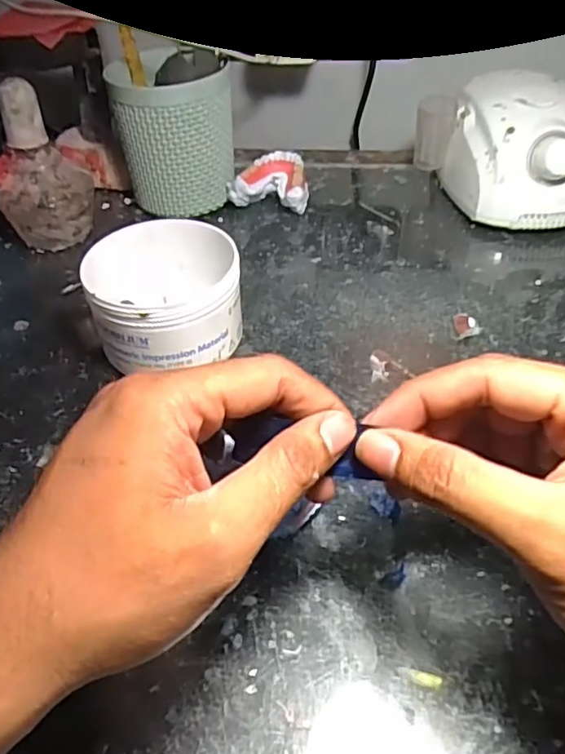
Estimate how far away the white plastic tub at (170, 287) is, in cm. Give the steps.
Edge pixels: (81, 290), (241, 290)
Physical size ≈ 9.9 cm
Size in the image = 241 − 81 = 160 px
Focal length ≈ 600 px
Depth = focal length × physical size ÷ size in the image = 600 × 9.9 ÷ 160 = 37.1 cm
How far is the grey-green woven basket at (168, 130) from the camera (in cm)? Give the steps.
Edge pixels: (108, 61), (221, 207)
Physical size ≈ 15.3 cm
Size in the image = √((221 − 108)² + (207 − 61)²) = 185 px
Depth = focal length × physical size ÷ size in the image = 600 × 15.3 ÷ 185 = 49.6 cm
